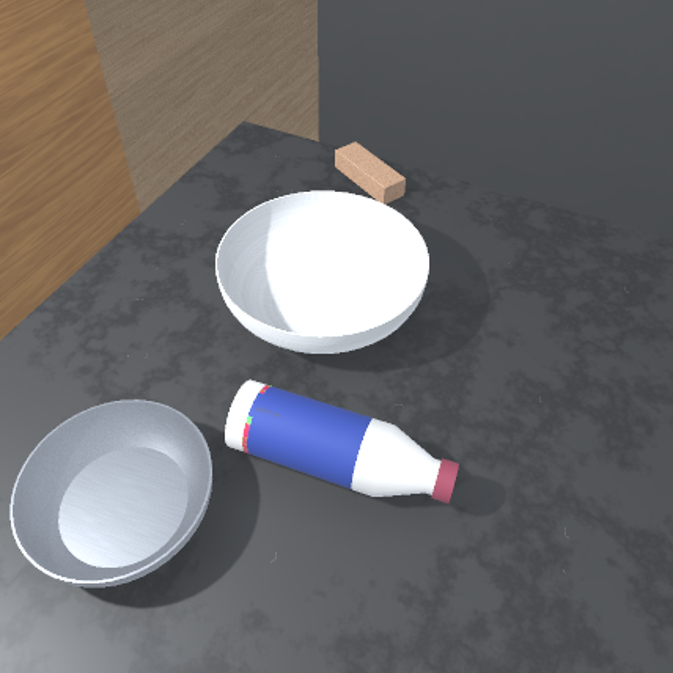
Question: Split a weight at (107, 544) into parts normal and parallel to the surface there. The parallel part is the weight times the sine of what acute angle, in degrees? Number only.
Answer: 0

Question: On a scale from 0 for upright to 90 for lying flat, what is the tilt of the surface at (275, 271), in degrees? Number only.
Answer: 63

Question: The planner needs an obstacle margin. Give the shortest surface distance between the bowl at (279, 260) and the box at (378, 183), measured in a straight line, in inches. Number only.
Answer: 3

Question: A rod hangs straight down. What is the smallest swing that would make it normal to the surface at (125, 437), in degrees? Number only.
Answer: 40

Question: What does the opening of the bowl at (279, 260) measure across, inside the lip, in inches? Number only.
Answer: 8

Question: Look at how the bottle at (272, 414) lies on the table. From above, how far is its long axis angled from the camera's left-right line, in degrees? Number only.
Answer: 20

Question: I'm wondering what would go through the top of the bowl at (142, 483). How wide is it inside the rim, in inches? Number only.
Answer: 5

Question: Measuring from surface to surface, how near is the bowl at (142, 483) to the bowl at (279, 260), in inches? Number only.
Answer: 4

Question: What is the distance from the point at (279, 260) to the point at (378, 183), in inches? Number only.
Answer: 6

